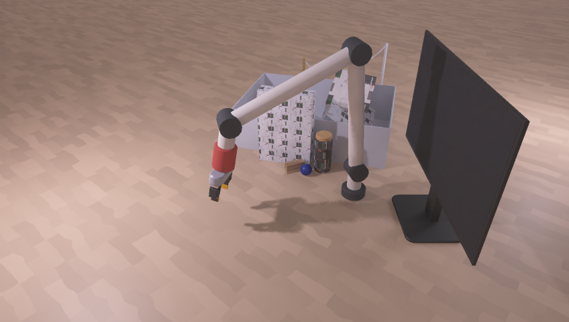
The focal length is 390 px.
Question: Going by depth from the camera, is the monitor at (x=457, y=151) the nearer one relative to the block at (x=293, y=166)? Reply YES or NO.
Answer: YES

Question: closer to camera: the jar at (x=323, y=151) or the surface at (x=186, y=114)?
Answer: jar at (x=323, y=151)

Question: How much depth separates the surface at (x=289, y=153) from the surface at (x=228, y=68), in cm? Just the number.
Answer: 89

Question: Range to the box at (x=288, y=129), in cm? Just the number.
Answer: 142

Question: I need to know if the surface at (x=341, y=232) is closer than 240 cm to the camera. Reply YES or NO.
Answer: YES

